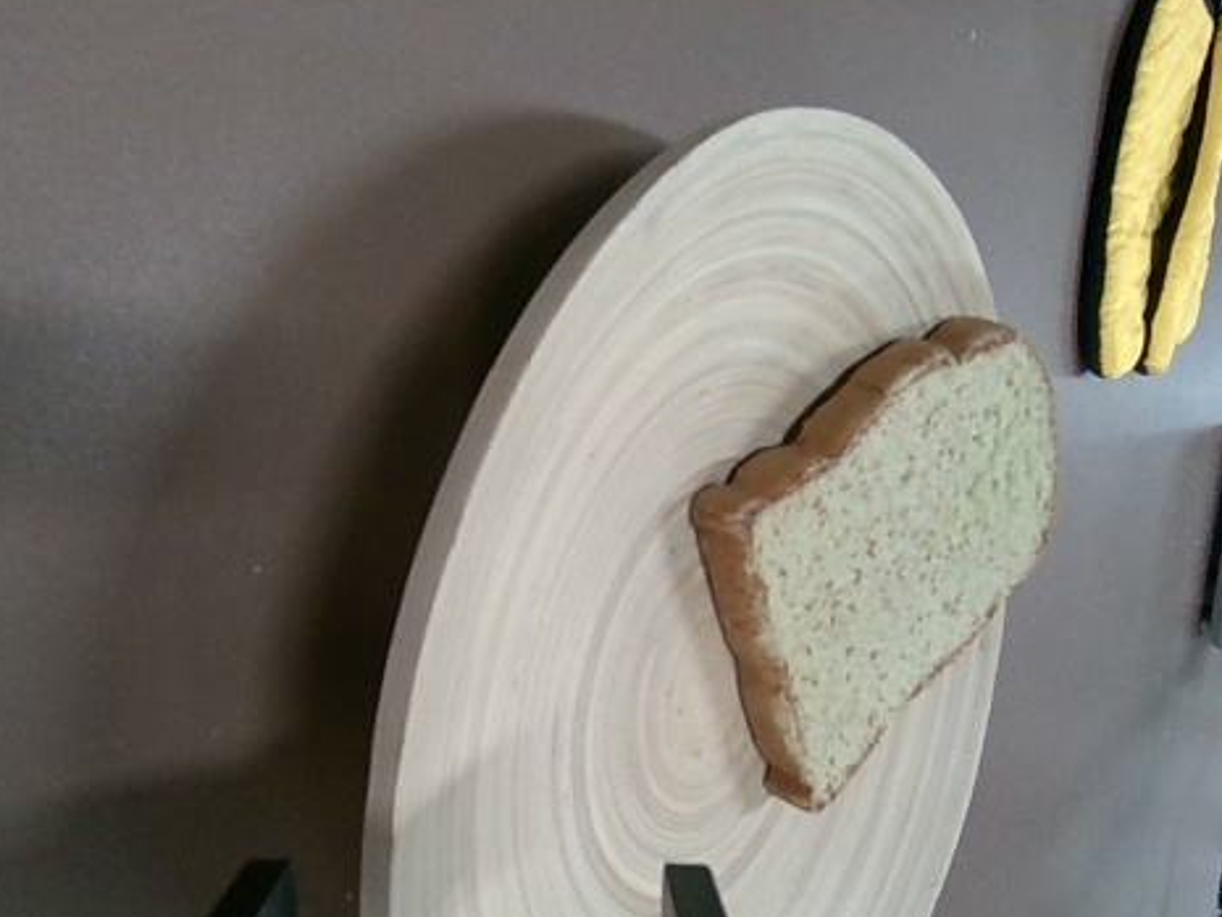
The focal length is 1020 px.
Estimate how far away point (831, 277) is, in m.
0.281
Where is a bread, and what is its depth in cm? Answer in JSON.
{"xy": [884, 555], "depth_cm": 31.0}
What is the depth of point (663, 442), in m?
0.253
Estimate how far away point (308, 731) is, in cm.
20.7
